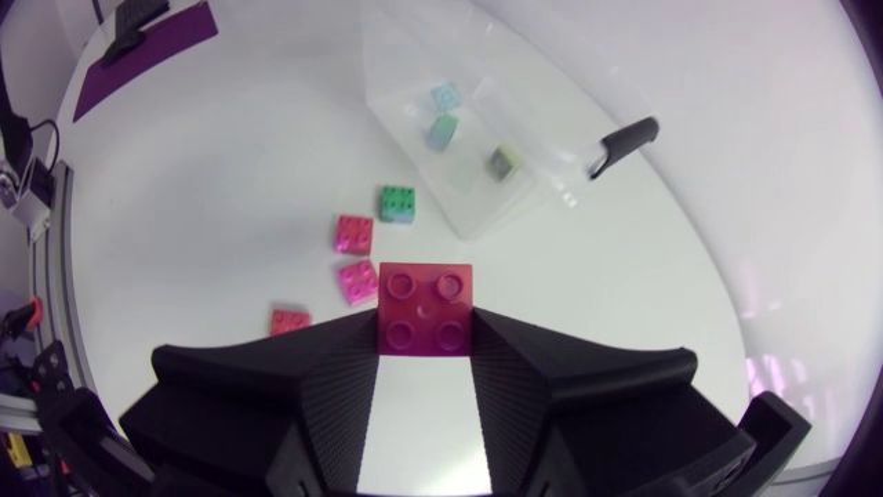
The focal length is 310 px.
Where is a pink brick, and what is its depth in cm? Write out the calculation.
Location: (424, 309)
Edges: (378, 308), (471, 311)
Size in pixels = sqrt((471 - 378)^2 + (311 - 308)^2) = 93 px
Actual size: about 3.0 cm
Distance from the camera = focal length * actual size / size in pixels = 310 * 3.0 / 93 = 10.0 cm
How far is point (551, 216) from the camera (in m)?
0.359
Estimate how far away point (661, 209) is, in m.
0.429
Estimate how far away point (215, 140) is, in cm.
30.4
